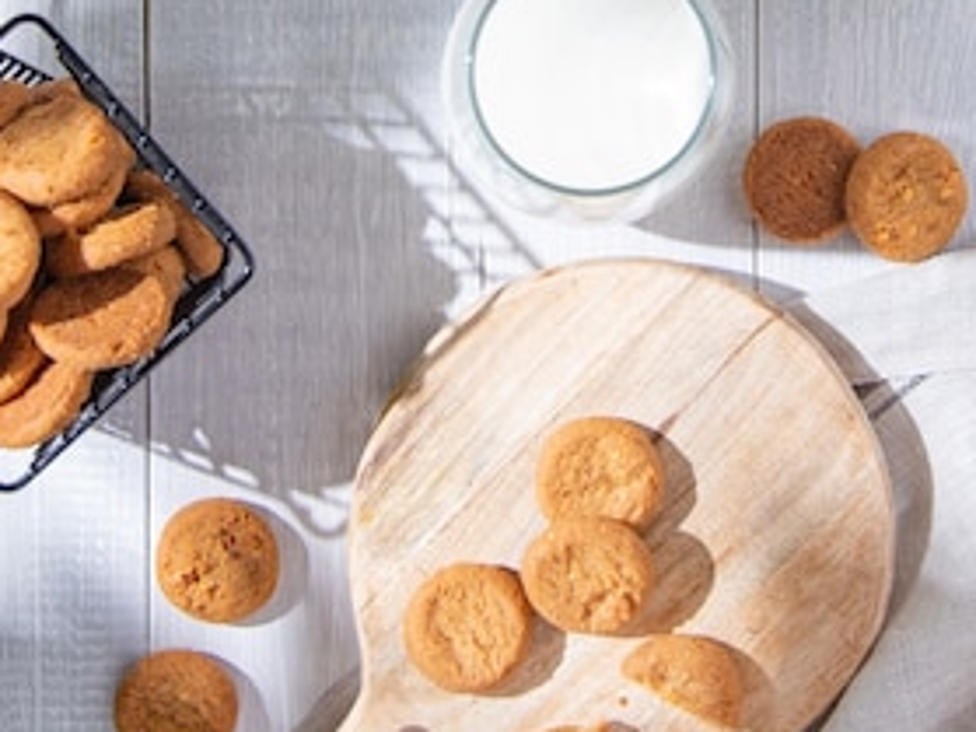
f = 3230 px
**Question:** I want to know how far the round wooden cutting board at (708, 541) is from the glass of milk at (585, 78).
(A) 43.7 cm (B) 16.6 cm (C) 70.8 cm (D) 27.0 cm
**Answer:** B

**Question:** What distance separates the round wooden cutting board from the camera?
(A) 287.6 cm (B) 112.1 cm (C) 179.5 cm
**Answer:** B

